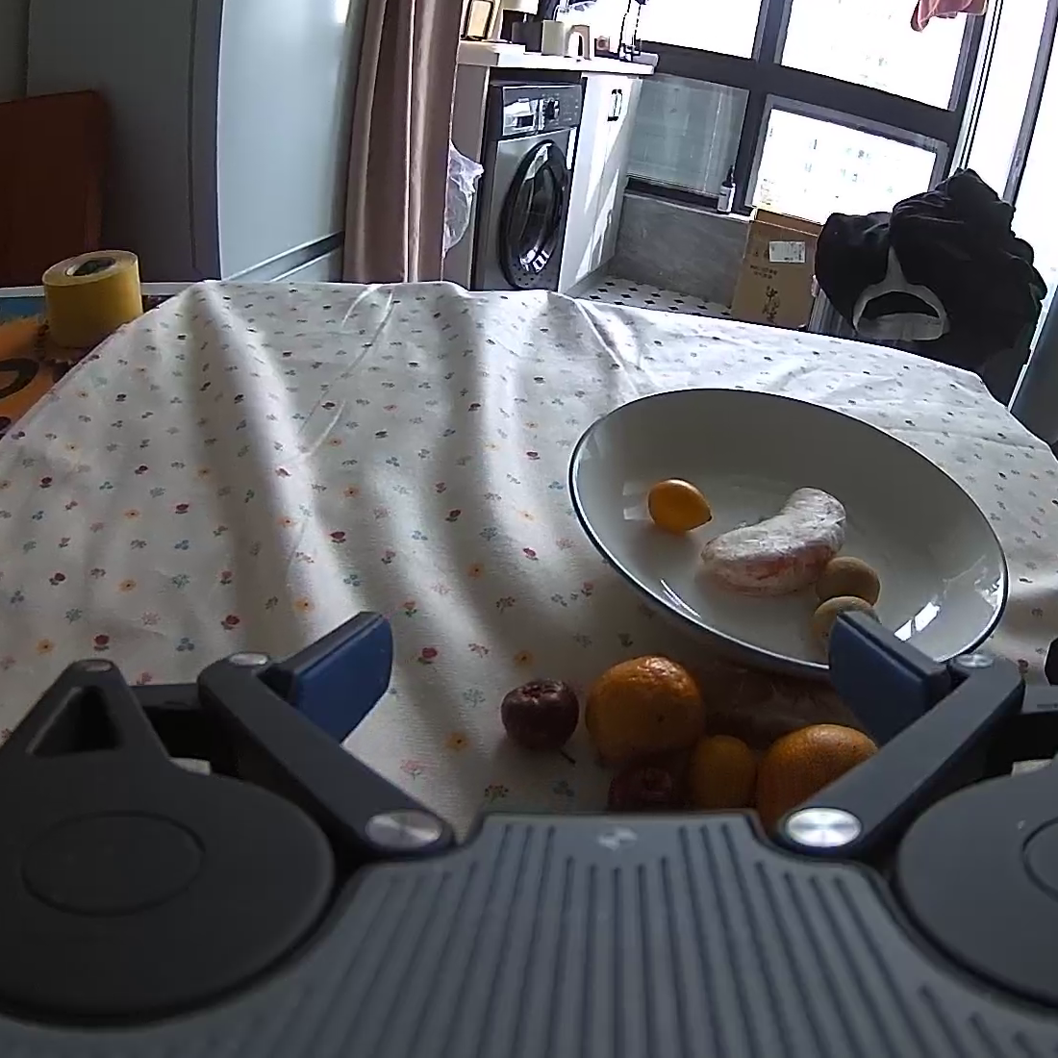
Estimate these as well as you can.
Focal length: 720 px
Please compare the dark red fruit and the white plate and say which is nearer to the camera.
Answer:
the dark red fruit
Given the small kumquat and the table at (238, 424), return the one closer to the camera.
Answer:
the small kumquat
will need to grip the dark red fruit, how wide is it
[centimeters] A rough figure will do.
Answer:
about 3 centimetres
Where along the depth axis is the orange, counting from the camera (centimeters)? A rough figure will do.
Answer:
about 21 centimetres
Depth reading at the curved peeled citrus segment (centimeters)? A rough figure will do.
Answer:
about 30 centimetres
